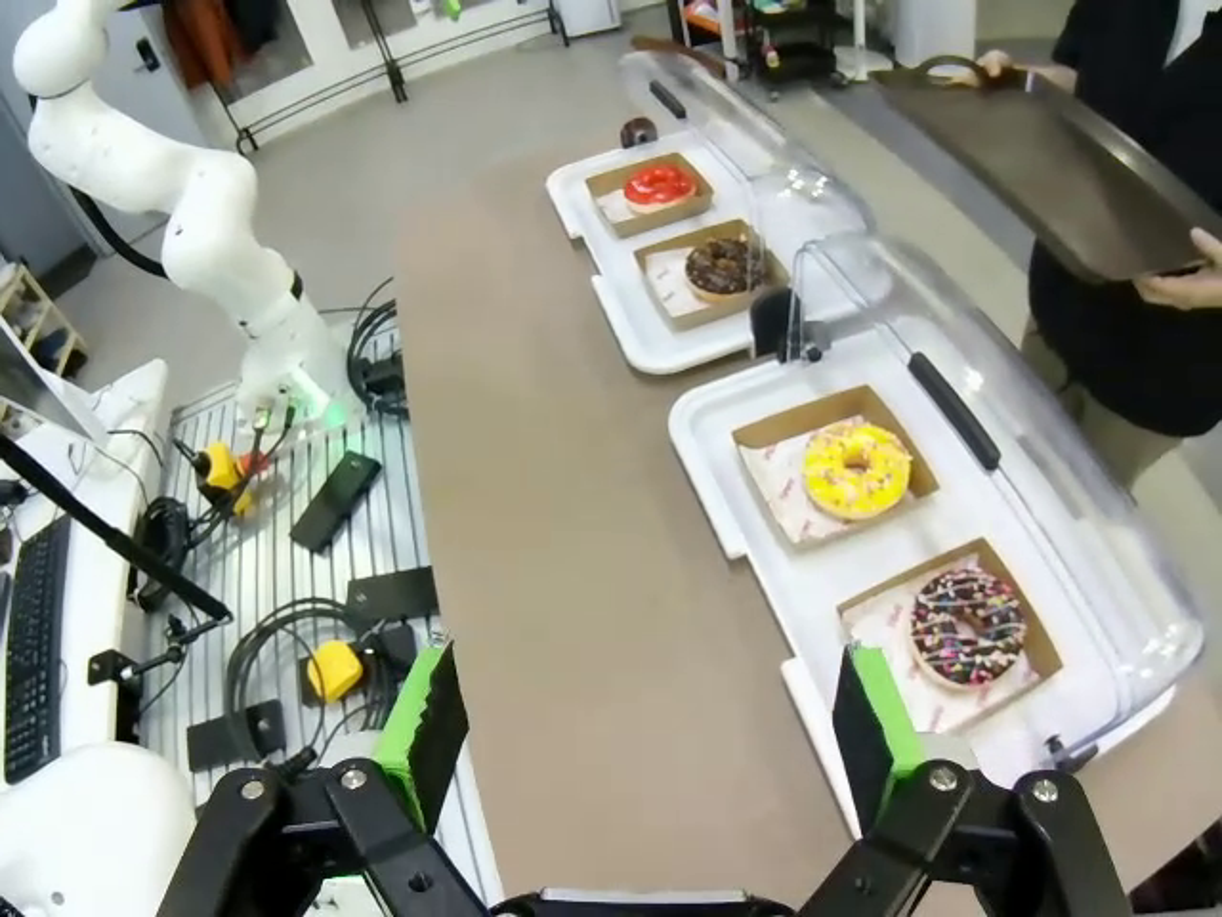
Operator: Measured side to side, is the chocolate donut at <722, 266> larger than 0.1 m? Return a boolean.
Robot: False
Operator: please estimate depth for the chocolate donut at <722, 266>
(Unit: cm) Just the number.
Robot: 75.3
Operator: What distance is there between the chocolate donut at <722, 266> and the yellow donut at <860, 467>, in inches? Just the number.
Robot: 11.6
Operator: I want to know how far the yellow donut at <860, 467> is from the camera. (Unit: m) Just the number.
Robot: 0.593
